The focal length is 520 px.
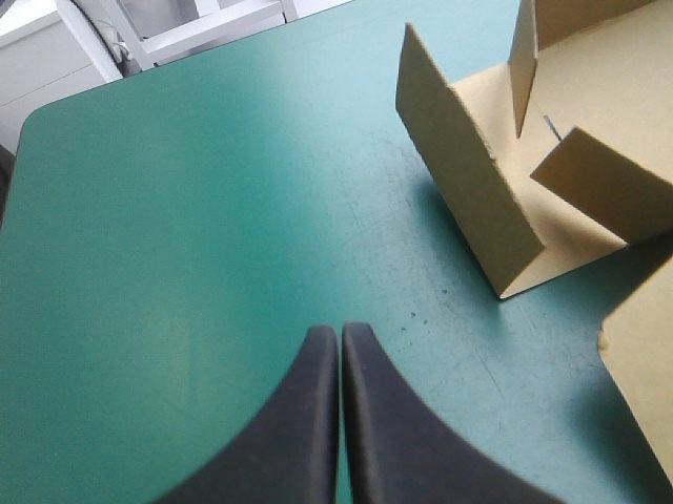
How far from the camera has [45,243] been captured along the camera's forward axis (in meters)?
0.518

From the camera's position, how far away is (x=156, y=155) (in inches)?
22.05

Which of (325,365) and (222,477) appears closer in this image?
(222,477)

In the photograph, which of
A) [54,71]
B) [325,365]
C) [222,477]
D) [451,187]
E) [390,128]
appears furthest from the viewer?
[54,71]

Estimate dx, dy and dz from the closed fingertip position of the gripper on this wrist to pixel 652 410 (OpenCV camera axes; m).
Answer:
(0.167, 0.066, 0.157)

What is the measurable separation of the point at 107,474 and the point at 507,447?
27.3 cm

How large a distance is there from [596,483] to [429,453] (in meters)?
0.299

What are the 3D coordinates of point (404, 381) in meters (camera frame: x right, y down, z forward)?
(0.012, 0.027, 0.090)

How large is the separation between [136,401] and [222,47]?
0.437 metres

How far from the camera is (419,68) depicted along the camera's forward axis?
1.244ft

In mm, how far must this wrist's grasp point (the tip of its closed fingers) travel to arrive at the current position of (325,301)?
293

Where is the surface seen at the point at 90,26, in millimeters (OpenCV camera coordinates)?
(-732, -607, 1594)

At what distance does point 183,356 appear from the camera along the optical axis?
0.411 meters

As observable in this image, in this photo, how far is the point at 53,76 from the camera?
1.327 meters

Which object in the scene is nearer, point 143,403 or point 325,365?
point 325,365

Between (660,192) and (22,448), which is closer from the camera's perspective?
(660,192)

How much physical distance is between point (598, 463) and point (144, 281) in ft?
1.211

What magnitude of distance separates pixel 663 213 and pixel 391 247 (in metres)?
0.188

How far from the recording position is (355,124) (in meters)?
0.522

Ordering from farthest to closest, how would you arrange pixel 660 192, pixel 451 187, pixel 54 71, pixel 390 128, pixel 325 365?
pixel 54 71, pixel 390 128, pixel 451 187, pixel 660 192, pixel 325 365

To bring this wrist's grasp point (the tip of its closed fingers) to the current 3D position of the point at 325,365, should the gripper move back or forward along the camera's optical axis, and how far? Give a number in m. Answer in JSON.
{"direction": "back", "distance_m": 0.024}

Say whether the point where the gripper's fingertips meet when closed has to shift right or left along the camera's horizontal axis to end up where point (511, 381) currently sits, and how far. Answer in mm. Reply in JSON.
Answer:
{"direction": "right", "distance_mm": 117}

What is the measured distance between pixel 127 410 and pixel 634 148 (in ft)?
1.429

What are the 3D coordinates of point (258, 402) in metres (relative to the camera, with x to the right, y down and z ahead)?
(-0.053, 0.128, 0.376)

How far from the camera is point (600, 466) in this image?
12.12 inches

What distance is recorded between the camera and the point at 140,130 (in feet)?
1.941

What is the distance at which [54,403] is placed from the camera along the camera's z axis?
41.2 centimetres
